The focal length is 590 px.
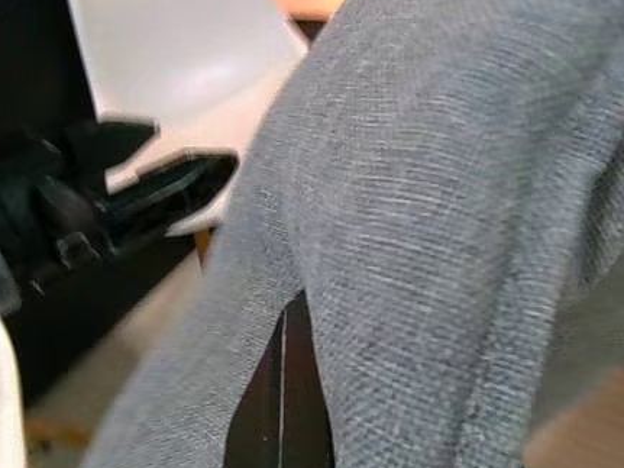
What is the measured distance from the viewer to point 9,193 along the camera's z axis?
19.6 cm

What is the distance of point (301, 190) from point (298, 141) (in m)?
0.015

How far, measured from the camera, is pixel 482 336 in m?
0.065

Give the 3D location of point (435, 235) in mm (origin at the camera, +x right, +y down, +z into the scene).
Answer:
(14, 0, 69)

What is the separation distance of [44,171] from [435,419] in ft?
0.596

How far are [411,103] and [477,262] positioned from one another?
0.026 metres

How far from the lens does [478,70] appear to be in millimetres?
77

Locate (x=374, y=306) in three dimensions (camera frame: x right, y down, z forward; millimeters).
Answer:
(7, 8, 69)

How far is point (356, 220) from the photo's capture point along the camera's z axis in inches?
2.99

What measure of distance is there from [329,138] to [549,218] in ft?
0.130

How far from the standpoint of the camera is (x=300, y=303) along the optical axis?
0.080 m

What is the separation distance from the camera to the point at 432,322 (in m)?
0.066

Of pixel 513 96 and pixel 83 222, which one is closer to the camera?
pixel 513 96

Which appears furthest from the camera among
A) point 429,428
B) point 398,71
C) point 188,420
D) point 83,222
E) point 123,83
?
point 123,83

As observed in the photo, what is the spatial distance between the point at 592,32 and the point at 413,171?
3.0 cm

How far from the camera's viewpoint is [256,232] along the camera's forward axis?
0.130 metres

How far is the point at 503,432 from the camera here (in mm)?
62

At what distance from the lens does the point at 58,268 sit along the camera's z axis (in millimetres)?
216

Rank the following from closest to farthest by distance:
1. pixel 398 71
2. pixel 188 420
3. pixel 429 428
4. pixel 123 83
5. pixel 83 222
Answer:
pixel 429 428 → pixel 398 71 → pixel 188 420 → pixel 83 222 → pixel 123 83

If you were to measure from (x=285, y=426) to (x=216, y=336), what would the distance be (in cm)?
7.0

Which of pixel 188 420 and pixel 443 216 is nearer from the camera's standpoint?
pixel 443 216

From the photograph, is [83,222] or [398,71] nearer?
[398,71]

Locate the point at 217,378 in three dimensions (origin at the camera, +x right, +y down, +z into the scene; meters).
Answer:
(-0.020, 0.031, 0.127)
